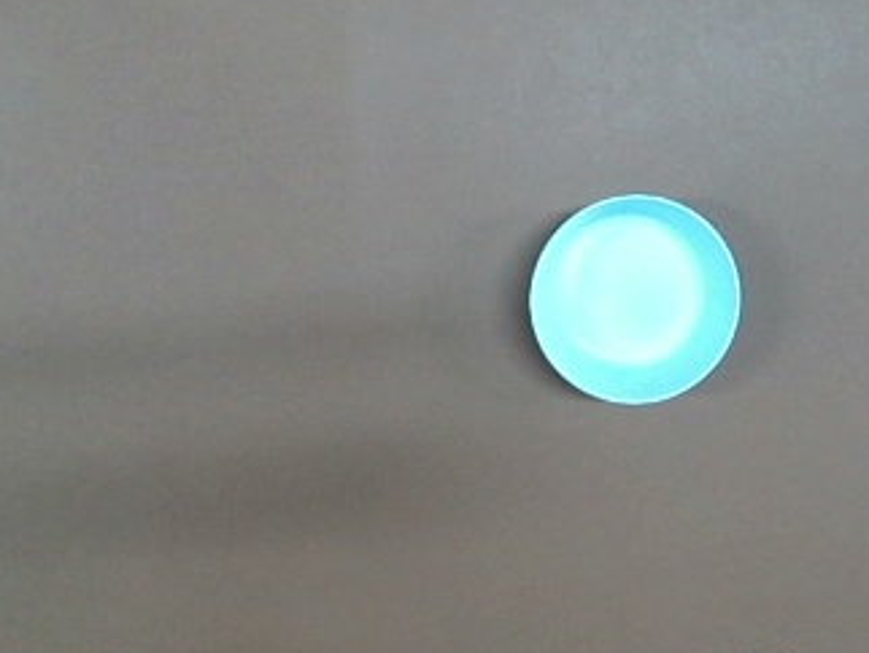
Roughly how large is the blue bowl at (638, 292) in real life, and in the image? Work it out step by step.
Actual size ≈ 12.3 cm
Edge pixels: (634, 195), (634, 403)
Size in pixels = 403 - 195 = 208 px
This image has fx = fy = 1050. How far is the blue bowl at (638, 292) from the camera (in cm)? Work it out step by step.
Distance = focal length · actual size / size in pixels = 1050 · 12.3 / 208 = 62.1 cm
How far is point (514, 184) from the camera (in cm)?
63.4
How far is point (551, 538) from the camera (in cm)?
66.2
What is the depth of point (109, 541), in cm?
66.8
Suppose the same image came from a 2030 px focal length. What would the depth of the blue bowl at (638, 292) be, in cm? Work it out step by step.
Distance = focal length · actual size / size in pixels = 2030 · 12.3 / 208 = 120.0 cm
